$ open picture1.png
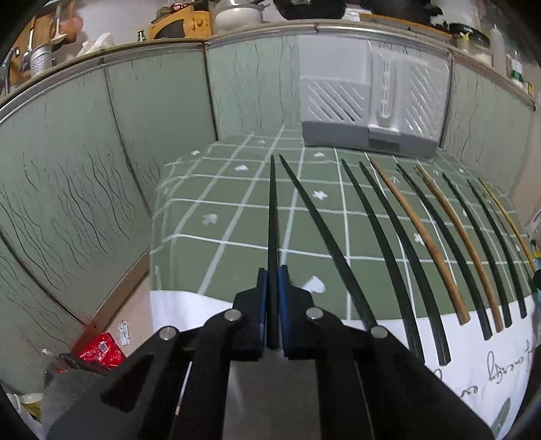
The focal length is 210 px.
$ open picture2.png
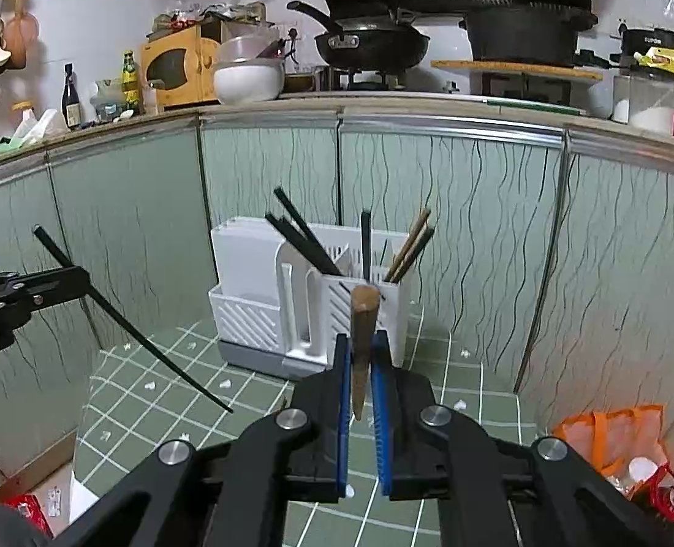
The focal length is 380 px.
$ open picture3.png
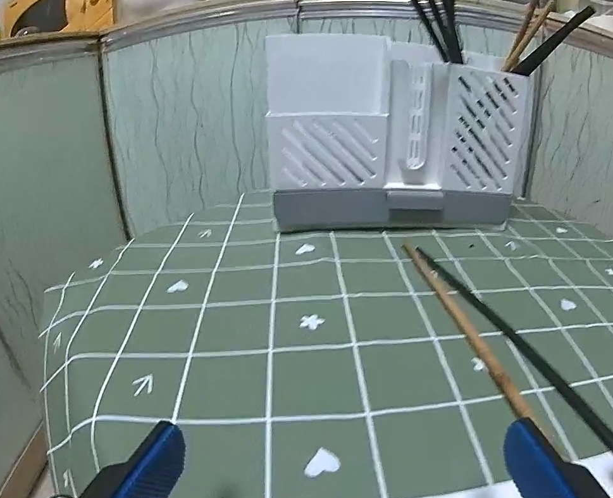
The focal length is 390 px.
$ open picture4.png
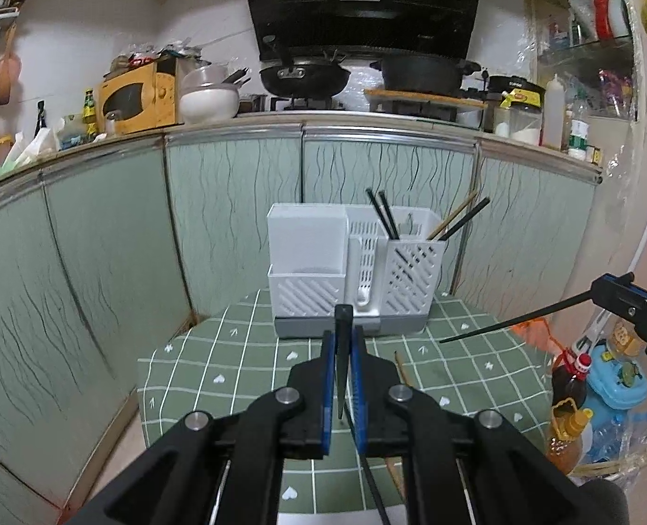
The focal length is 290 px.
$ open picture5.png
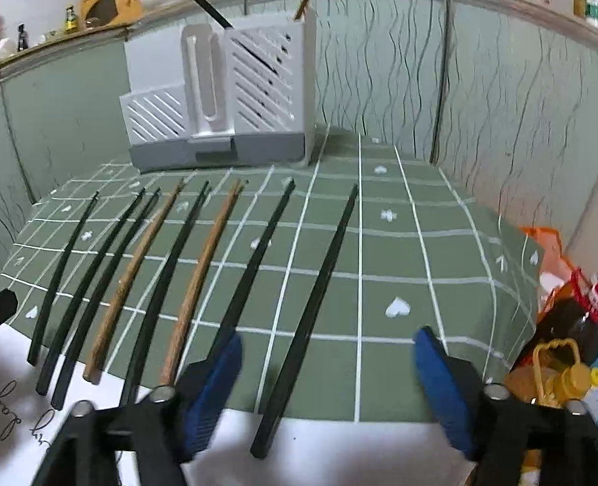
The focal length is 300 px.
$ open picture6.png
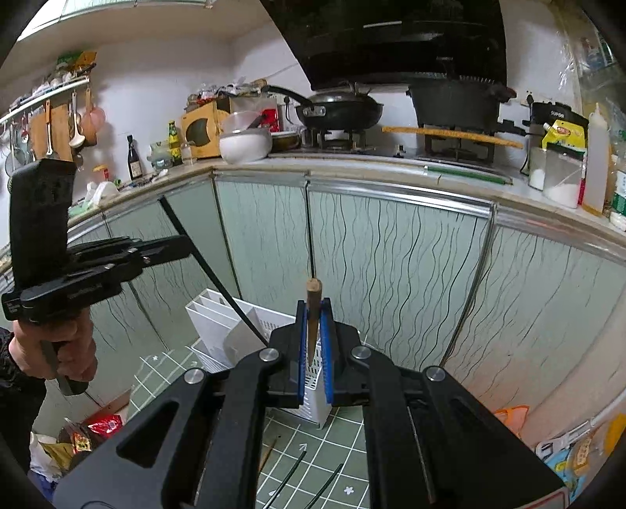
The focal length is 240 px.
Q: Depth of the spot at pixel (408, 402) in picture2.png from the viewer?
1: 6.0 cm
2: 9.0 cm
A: 2: 9.0 cm
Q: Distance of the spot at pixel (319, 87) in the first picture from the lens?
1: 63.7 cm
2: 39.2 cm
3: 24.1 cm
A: 3: 24.1 cm
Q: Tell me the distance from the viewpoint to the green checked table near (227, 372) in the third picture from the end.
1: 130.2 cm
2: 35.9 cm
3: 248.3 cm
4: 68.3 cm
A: 2: 35.9 cm
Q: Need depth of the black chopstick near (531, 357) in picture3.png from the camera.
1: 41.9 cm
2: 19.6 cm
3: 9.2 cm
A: 2: 19.6 cm
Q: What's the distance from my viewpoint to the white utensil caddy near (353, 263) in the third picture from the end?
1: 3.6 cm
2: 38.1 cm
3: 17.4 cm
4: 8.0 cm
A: 2: 38.1 cm
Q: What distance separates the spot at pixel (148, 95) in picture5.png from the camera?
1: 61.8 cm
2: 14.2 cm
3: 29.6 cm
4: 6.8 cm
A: 3: 29.6 cm
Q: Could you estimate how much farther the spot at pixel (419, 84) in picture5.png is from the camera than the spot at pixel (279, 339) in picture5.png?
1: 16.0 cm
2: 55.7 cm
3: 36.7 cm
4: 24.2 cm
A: 3: 36.7 cm
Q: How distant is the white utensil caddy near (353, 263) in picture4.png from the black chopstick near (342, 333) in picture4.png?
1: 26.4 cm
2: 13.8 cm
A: 1: 26.4 cm
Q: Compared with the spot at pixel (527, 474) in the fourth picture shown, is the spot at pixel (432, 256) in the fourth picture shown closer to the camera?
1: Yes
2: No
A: 2: No
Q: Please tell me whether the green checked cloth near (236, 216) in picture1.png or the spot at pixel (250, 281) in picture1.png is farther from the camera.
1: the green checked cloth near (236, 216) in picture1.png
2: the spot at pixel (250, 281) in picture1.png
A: 1: the green checked cloth near (236, 216) in picture1.png
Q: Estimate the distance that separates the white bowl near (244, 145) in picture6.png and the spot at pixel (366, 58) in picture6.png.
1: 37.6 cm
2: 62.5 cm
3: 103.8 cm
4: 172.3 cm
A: 2: 62.5 cm
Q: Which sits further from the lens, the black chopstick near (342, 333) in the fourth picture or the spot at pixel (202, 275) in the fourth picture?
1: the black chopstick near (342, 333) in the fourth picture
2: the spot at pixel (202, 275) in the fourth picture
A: 2: the spot at pixel (202, 275) in the fourth picture
